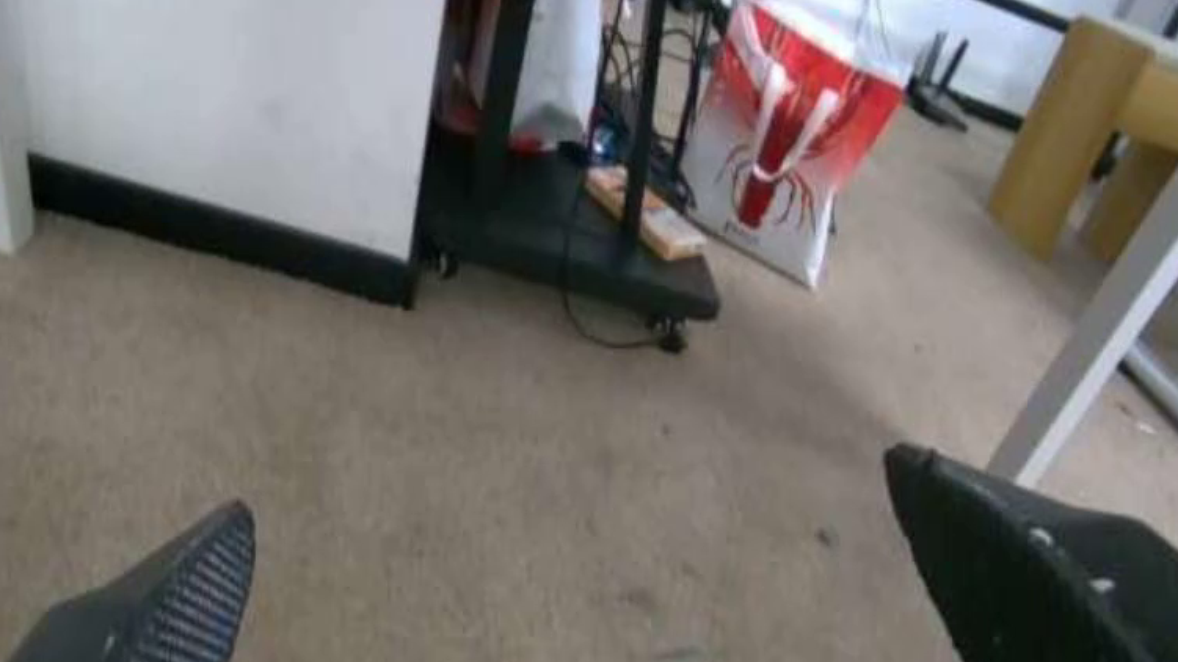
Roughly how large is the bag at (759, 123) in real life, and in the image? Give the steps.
Real size ≈ 25.6 cm
Edge pixels: (704, 98), (853, 167)
Size in pixels = √((853 − 704)² + (167 − 98)²) = 164 px
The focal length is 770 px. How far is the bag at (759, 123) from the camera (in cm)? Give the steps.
Distance = focal length × real size / size in pixels = 770 × 25.6 / 164 = 120.2 cm
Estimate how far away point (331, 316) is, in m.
0.89
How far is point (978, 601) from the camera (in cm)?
9.4
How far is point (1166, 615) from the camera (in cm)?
7.3
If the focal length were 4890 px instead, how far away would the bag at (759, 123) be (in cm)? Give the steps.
Distance = focal length × real size / size in pixels = 4890 × 25.6 / 164 = 763.3 cm
